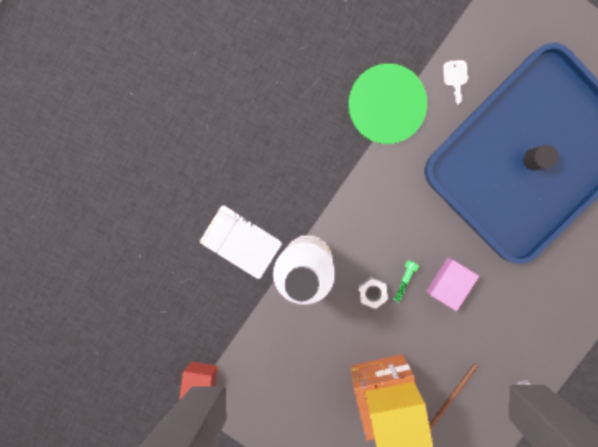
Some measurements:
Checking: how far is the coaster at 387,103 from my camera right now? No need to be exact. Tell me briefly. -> About 54 cm.
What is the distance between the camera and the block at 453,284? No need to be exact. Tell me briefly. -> Estimated at 53 cm.
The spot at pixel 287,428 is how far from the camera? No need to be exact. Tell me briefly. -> Depth: 57 cm.
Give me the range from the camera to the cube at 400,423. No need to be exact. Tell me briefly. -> About 43 cm.
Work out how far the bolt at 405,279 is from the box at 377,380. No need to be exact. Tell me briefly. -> About 12 cm apart.
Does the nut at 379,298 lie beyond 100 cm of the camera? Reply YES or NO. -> NO
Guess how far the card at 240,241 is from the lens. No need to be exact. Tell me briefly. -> Maybe 56 cm.
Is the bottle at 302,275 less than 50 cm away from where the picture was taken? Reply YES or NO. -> YES
